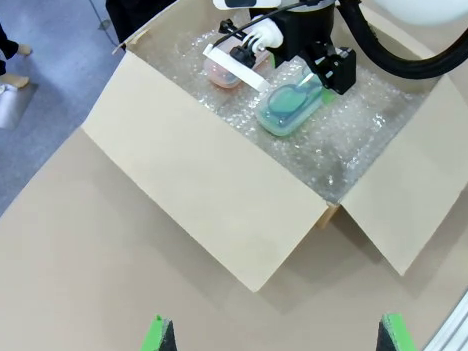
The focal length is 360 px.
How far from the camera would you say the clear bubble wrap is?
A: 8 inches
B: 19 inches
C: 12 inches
B

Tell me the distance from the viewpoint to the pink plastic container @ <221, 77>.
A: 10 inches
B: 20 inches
B

